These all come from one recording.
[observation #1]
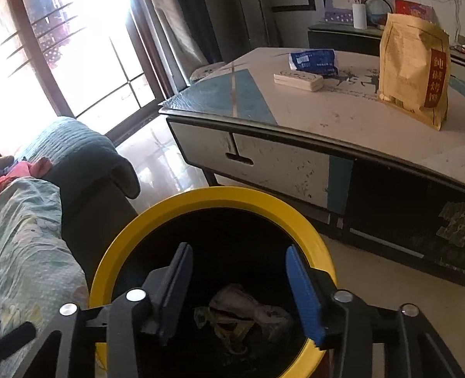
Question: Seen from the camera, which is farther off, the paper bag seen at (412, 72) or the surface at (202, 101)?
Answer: the surface at (202, 101)

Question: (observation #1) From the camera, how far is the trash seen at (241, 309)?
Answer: 386 mm

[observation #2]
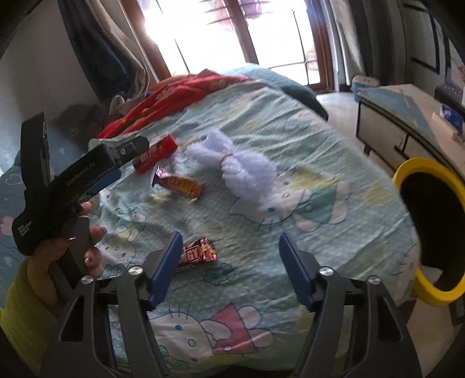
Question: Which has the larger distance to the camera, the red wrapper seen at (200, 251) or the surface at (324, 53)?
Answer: the surface at (324, 53)

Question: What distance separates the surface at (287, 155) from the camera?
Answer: 225 mm

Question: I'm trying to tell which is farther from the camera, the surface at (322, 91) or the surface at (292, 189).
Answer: the surface at (322, 91)

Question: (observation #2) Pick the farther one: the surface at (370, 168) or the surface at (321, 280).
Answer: the surface at (370, 168)

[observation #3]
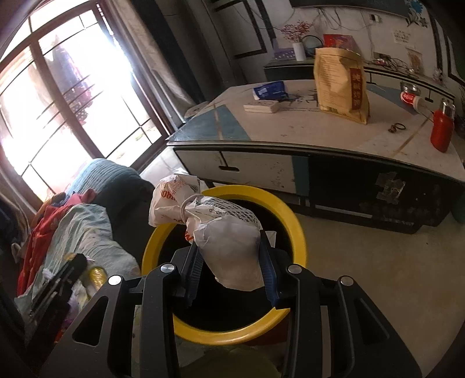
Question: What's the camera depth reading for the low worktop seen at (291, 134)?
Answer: 528 mm

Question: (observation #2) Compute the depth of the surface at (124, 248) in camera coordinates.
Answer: 203 mm

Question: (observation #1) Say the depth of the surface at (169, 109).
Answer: 766 mm

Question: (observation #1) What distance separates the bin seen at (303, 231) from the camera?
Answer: 234 mm

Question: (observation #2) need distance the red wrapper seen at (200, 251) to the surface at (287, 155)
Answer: 161 mm

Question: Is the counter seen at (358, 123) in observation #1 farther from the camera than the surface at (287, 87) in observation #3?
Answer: no

